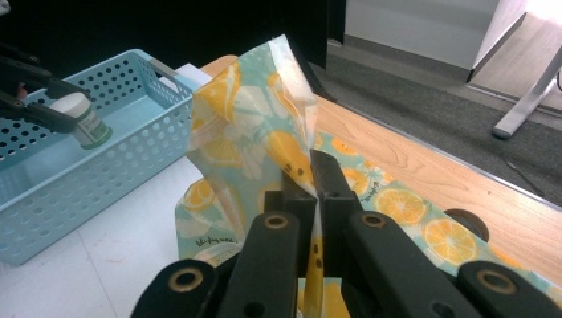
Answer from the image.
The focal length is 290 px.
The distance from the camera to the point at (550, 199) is 970 mm.
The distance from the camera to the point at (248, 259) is 58 mm.
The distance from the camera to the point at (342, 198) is 78 mm.
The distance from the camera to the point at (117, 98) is 492 mm.
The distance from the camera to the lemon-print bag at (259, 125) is 96 mm.
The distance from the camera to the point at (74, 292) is 295 mm.
